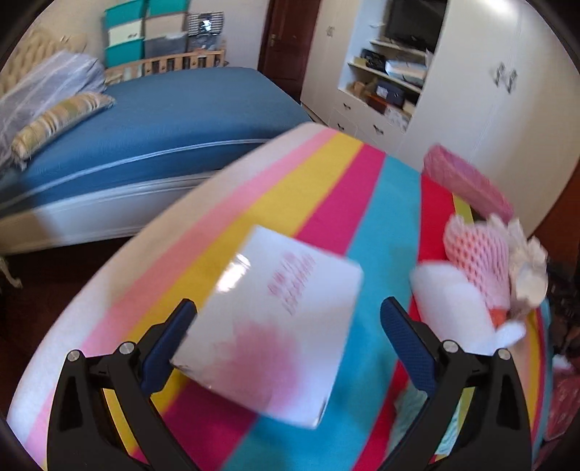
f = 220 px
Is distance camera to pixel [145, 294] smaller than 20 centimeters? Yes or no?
yes
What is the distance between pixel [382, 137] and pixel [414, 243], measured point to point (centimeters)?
approx 144.3 centimeters
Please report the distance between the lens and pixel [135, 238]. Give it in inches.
Pixel [135, 238] sits about 5.7 inches away.
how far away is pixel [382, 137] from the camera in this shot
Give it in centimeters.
I'd say 134.6 centimeters.
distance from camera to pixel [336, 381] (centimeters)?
Around 10.9 centimeters.
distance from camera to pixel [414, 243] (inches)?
Around 7.9 inches.
